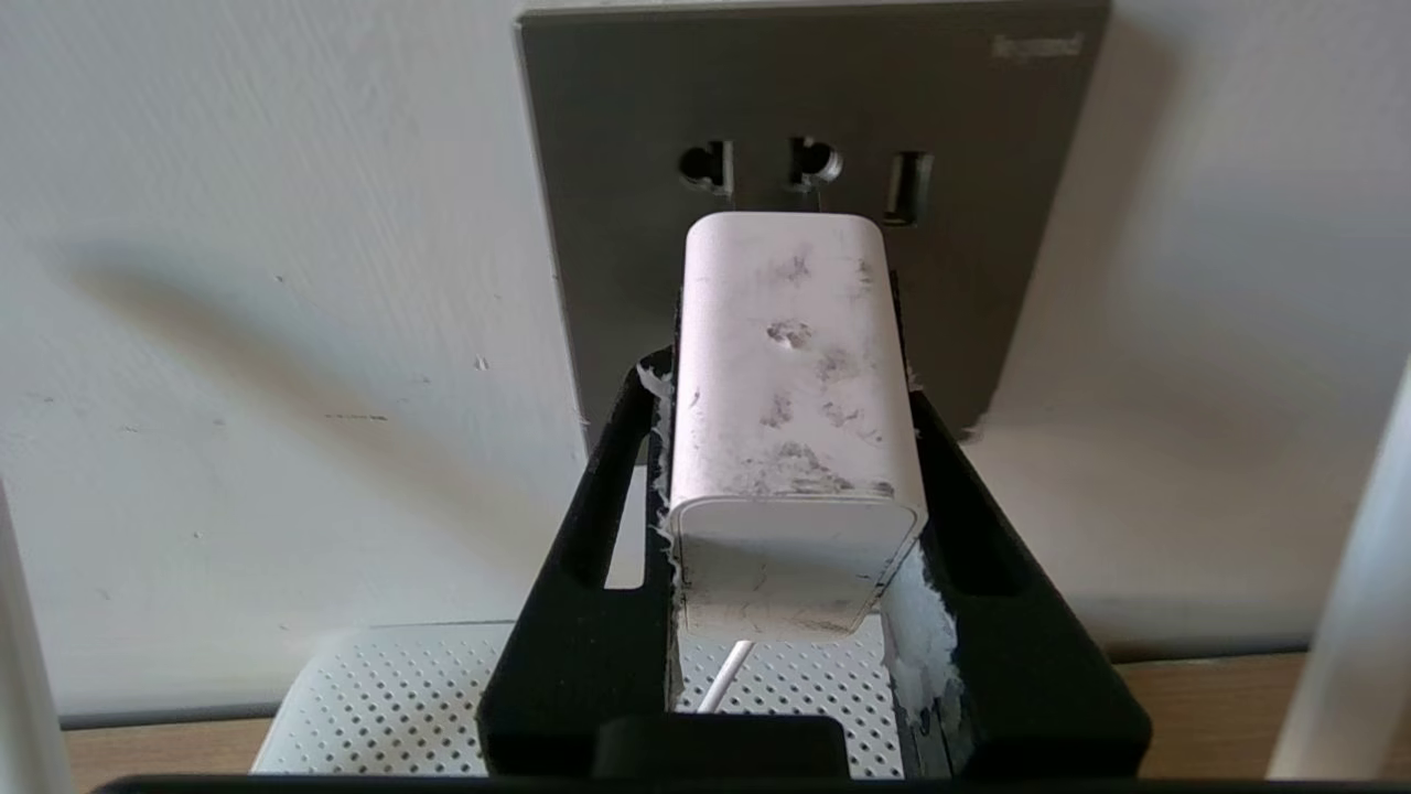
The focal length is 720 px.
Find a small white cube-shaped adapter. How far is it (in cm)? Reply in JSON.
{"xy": [796, 519], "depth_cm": 8.6}
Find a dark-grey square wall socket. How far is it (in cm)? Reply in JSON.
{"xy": [884, 114], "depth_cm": 11.0}
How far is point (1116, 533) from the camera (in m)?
0.190
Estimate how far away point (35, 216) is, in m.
0.125
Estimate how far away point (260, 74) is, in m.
0.112
